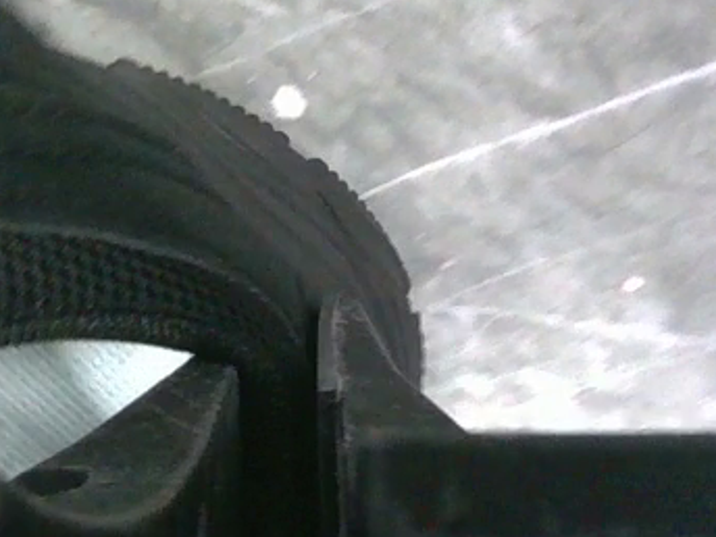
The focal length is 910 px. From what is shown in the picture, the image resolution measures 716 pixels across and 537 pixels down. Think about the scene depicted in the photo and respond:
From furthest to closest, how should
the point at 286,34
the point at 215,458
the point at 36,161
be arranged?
the point at 286,34 → the point at 36,161 → the point at 215,458

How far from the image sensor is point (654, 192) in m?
0.213

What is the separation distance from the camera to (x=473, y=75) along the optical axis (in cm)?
19.1

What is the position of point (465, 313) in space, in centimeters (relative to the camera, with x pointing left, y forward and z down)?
(-2.6, 22.2, 1.1)

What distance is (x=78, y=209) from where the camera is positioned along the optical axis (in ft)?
0.377

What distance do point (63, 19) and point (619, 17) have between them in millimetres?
114

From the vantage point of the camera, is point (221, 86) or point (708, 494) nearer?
point (708, 494)

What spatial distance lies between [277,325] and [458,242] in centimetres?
9.9

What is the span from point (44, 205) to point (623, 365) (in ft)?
0.551

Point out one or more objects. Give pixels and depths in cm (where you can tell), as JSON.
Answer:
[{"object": "knit collar", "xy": [44, 279], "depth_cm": 11.2}, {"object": "pale insole", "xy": [26, 396]}]

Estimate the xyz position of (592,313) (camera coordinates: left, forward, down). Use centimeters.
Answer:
(-5.8, 22.8, 1.1)

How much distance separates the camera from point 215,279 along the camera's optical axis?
0.387 ft

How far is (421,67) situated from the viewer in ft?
0.617

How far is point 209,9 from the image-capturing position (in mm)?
175

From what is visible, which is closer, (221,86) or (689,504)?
(689,504)

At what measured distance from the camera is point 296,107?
0.188 meters

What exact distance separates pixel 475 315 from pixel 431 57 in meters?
0.067

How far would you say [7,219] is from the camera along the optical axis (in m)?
0.112
